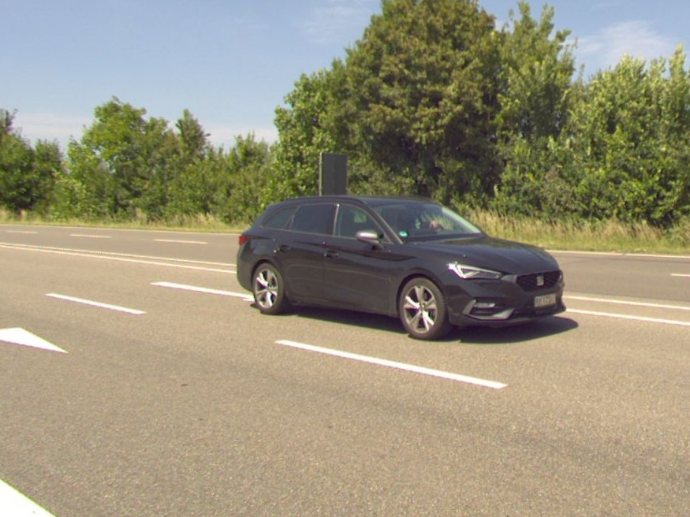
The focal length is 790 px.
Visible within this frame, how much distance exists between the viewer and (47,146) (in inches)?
2349

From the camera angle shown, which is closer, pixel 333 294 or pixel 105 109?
pixel 333 294

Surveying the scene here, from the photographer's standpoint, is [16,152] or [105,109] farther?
[16,152]

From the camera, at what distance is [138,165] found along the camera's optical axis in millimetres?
43141

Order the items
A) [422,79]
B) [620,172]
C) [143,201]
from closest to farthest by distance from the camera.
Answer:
[620,172] < [422,79] < [143,201]

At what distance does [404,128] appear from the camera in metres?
27.7

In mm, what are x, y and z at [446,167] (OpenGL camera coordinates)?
(3626, 3121, -27548)

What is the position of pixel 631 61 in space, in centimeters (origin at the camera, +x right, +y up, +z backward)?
(879, 585, -2280)

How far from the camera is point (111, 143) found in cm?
4605

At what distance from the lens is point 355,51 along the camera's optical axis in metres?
33.2

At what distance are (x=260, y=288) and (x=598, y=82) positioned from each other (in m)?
18.3

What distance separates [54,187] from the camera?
5691cm

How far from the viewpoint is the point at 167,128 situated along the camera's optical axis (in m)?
49.5

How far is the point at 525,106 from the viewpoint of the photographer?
2521cm

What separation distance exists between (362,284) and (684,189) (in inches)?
605

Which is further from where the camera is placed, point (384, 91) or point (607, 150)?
point (384, 91)

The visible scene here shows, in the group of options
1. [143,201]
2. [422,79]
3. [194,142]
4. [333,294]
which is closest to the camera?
[333,294]

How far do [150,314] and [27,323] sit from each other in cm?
135

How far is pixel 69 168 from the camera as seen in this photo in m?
48.9

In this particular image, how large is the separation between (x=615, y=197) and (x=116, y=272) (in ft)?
45.0

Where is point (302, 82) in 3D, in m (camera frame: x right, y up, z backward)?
(-1.83, 7.62, -35.26)

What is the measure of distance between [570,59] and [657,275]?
1506 centimetres

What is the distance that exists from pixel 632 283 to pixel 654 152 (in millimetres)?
11060
